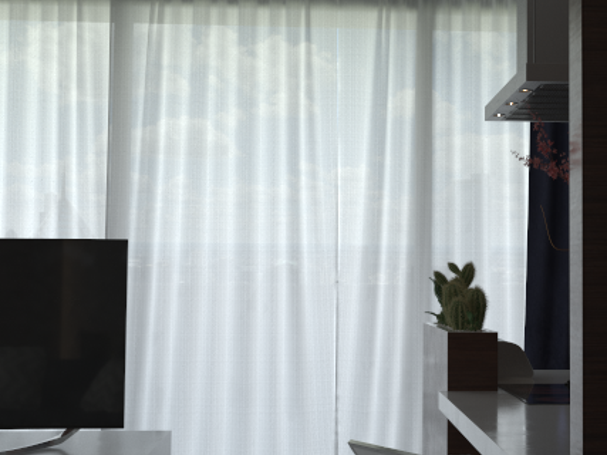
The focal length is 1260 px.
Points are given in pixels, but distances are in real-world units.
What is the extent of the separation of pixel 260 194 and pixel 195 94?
572 mm

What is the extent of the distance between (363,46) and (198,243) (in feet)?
4.11

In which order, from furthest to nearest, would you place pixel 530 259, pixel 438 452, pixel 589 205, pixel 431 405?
pixel 530 259, pixel 431 405, pixel 438 452, pixel 589 205

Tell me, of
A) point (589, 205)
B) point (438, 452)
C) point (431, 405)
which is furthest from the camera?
point (431, 405)

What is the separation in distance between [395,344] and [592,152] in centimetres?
406

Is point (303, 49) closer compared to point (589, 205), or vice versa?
point (589, 205)

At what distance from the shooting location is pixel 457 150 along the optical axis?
20.2 feet

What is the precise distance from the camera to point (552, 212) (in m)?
6.04

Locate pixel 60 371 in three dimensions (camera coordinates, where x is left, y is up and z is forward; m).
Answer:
(0.89, -0.53, 4.78)

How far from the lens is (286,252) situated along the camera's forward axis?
20.1ft

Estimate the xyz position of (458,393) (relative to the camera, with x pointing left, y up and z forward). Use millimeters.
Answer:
(-527, -563, 4251)

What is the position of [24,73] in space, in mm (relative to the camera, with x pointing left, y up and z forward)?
(1329, 744, 6195)

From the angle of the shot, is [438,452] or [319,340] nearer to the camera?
[438,452]

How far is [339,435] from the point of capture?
6.08 meters

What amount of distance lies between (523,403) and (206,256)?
256cm

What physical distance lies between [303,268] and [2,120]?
1.62 metres

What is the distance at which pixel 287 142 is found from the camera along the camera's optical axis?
242 inches

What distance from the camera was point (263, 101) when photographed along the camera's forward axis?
619 cm

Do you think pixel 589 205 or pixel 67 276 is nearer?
pixel 589 205

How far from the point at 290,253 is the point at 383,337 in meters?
0.61

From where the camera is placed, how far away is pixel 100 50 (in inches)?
244

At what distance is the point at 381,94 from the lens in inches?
240

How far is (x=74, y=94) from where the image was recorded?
20.4 ft
